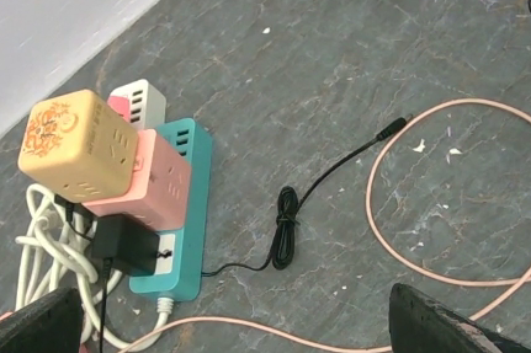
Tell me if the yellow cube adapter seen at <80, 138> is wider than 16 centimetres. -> no
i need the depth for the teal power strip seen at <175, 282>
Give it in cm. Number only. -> 41.5
